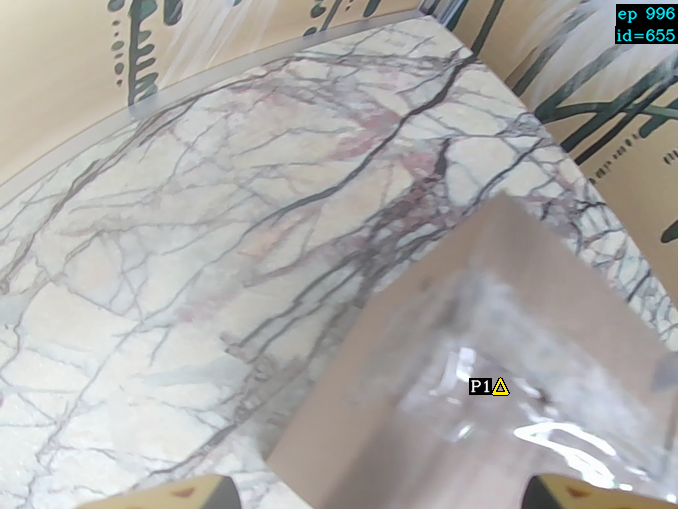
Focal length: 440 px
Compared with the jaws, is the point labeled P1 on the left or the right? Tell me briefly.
right

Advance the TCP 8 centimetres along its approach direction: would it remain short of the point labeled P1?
No

